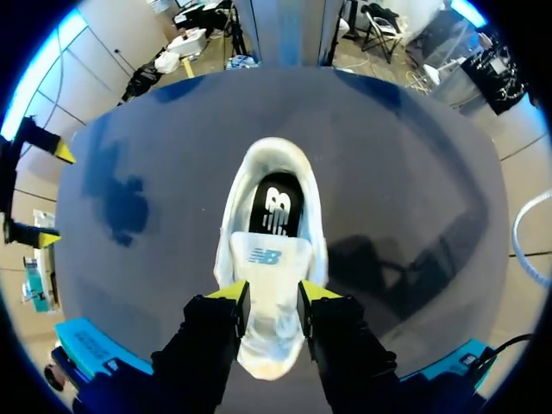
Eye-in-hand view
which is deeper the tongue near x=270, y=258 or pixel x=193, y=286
pixel x=193, y=286
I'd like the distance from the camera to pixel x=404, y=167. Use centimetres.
24.3 cm
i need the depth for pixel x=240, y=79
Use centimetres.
28.9 cm
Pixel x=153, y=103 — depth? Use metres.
0.302 m
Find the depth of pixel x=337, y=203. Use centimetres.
24.2 cm
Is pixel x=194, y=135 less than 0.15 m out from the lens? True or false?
false
